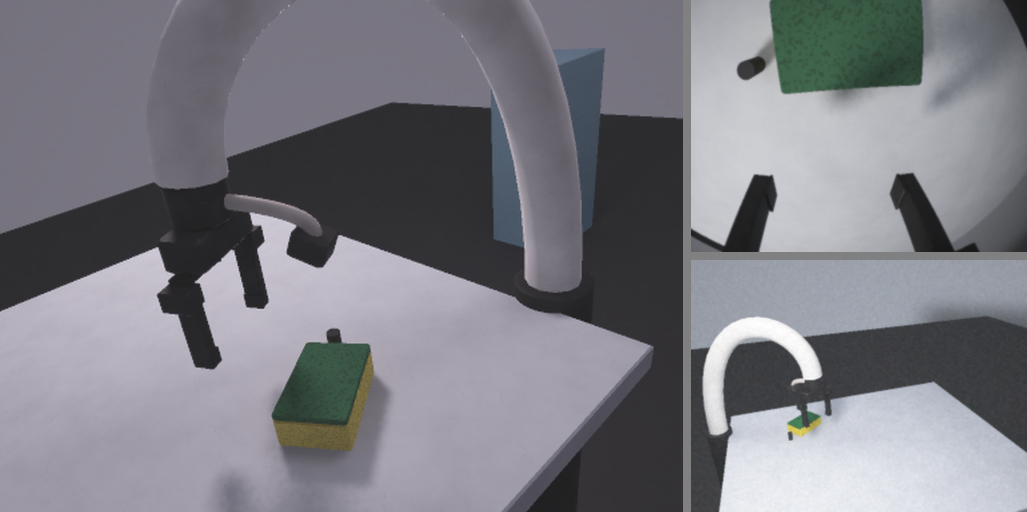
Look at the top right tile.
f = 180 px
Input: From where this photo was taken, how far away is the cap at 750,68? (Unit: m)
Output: 0.109 m
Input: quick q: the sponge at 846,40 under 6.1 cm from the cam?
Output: no
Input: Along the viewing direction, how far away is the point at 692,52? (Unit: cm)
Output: 10.9 cm
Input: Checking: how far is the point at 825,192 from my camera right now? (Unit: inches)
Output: 8.9 in
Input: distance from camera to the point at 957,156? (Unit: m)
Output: 0.241 m
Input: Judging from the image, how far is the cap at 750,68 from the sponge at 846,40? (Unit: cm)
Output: 7.5 cm
